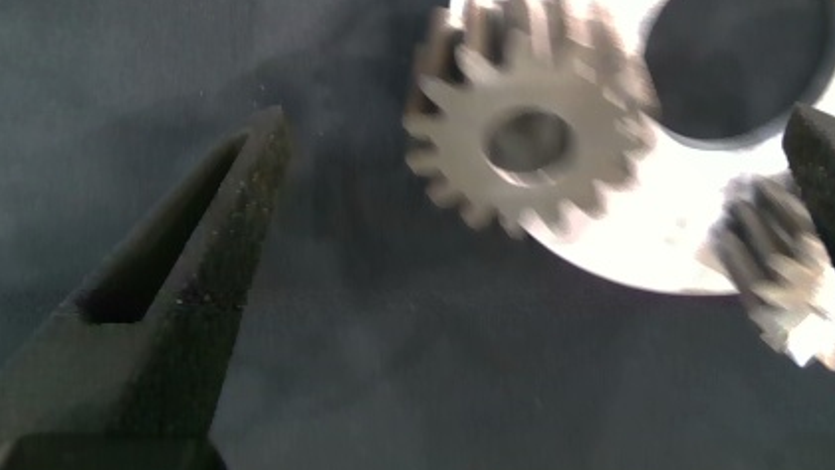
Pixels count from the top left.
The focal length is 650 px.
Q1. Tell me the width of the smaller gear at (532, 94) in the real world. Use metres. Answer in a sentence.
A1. In reality, the smaller gear at (532, 94) is 0.040 metres wide.

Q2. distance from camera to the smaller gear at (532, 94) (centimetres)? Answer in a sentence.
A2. The camera sees the smaller gear at (532, 94) at a depth of 10.6 centimetres.

